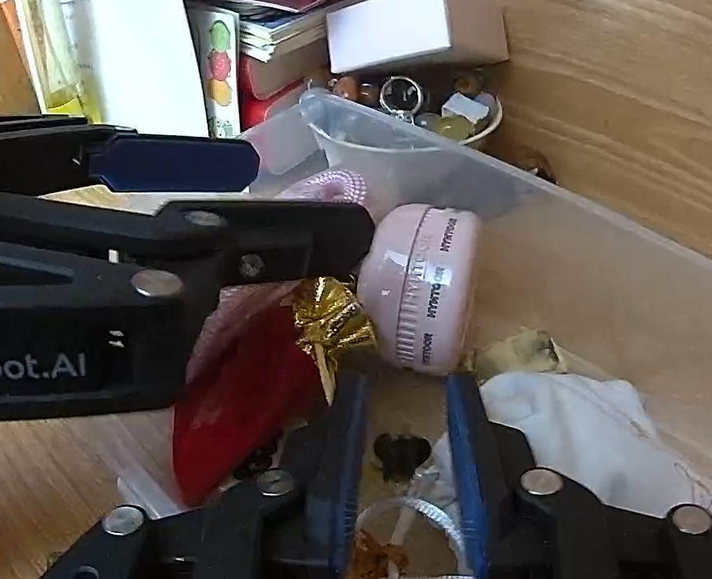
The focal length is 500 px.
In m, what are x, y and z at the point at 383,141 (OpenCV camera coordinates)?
(0.011, -0.063, 0.206)

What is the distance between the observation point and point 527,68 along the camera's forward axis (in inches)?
9.90

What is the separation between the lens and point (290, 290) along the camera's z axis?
0.162 meters

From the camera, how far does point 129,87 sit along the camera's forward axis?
286 mm

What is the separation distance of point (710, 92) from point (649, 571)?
0.785 feet

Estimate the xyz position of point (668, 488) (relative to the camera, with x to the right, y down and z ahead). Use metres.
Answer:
(0.073, 0.049, 0.094)

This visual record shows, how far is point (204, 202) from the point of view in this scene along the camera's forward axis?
0.094 meters

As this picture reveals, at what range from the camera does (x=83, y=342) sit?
0.186 ft

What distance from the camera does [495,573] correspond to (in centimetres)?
6.4

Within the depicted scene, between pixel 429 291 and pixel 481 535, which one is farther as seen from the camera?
pixel 429 291

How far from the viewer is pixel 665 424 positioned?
0.171 m

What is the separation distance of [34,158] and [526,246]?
17.4 cm

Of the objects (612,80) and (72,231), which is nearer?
(72,231)

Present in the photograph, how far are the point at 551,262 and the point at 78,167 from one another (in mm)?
170

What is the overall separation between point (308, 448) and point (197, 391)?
0.075 meters

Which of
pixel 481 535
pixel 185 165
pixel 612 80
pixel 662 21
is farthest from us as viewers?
pixel 612 80

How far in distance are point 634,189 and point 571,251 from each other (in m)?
0.124

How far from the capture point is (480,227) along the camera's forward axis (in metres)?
0.163

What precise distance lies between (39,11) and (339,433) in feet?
1.095

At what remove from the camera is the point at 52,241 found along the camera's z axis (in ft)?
0.237

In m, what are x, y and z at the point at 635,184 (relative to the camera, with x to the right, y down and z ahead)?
(0.161, -0.060, 0.250)

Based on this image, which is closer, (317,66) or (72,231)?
(72,231)

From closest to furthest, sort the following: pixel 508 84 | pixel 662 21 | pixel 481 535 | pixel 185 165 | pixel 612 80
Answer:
pixel 481 535, pixel 185 165, pixel 662 21, pixel 612 80, pixel 508 84
